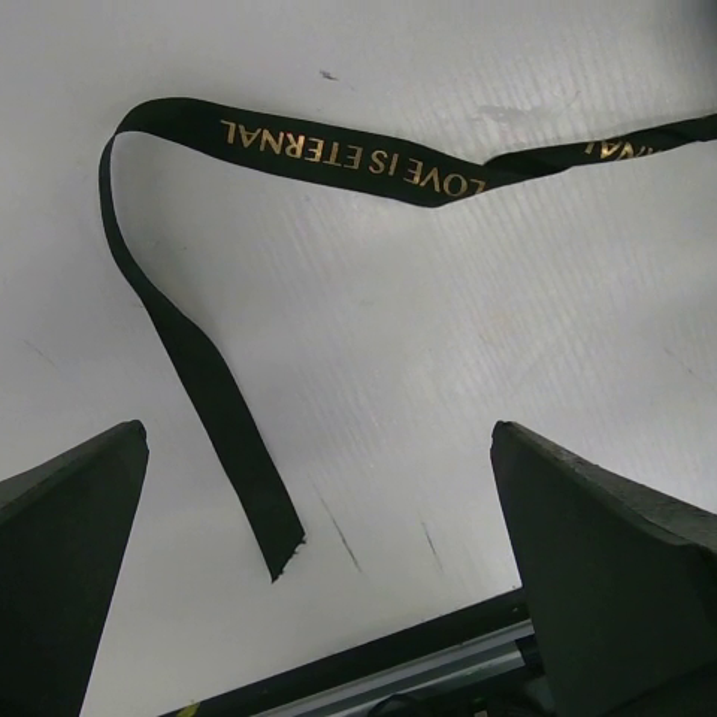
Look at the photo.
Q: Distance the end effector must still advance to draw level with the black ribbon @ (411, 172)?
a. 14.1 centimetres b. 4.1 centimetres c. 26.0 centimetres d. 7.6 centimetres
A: a. 14.1 centimetres
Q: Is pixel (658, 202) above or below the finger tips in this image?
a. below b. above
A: b. above
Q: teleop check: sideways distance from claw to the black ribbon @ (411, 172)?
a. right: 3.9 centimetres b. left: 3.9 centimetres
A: a. right: 3.9 centimetres
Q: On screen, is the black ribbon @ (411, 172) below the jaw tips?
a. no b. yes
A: a. no
